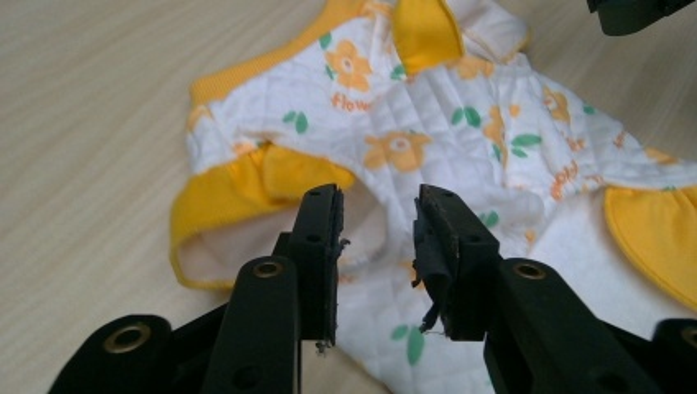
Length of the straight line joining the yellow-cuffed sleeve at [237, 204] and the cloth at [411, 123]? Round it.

8 cm

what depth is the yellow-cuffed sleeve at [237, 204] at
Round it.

14 cm

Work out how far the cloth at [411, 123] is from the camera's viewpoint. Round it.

16 cm

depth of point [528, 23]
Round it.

24 cm

